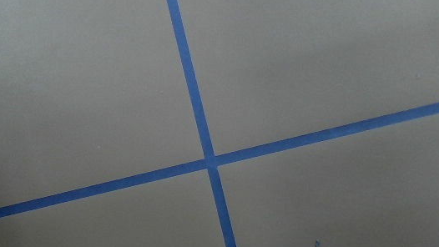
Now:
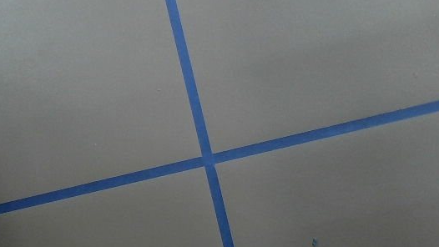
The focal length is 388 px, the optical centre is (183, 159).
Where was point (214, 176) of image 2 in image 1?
[216, 178]
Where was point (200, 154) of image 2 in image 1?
[203, 157]
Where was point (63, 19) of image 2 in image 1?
[65, 23]
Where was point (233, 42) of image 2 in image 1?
[235, 45]
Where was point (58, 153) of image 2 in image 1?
[62, 156]
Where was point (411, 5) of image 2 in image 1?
[412, 6]
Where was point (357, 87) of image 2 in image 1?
[359, 88]
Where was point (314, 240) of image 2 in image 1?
[316, 242]
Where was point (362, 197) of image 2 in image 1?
[365, 198]
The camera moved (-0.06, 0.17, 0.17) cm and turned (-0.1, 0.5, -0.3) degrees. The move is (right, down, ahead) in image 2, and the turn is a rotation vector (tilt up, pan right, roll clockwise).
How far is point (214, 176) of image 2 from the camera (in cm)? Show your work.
Match in image 1: (216, 178)
Lens distortion: small
Without the rotation = (216, 178) rotated by (0.1, -0.5, 0.3) degrees = (212, 177)
Disparity in x = 212 − 214 = -2 px, too small to triangulate
Estimated depth ≈ 37.7 cm
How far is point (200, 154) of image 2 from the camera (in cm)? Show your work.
Match in image 1: (203, 157)
Lens distortion: small
Without the rotation = (203, 157) rotated by (0.1, -0.5, 0.3) degrees = (200, 156)
Disparity in y = 156 − 154 = 2 px, too small to triangulate
Estimated depth ≈ 37.9 cm
